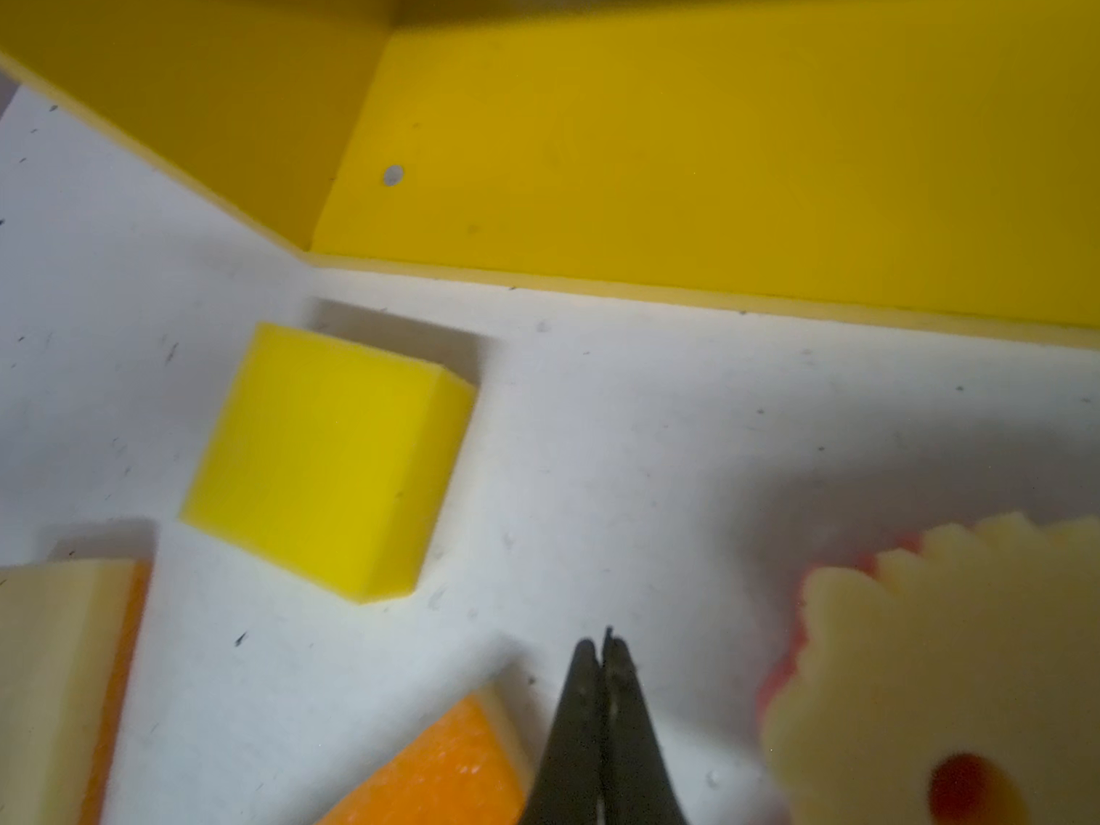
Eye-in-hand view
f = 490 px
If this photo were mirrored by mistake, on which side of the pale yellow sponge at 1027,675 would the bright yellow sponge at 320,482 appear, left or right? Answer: right
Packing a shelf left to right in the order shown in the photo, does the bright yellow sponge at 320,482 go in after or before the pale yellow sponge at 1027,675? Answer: before
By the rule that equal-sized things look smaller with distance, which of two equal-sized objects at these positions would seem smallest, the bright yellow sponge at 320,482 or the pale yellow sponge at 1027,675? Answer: the bright yellow sponge
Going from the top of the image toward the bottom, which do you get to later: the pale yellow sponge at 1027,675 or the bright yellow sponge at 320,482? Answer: the pale yellow sponge
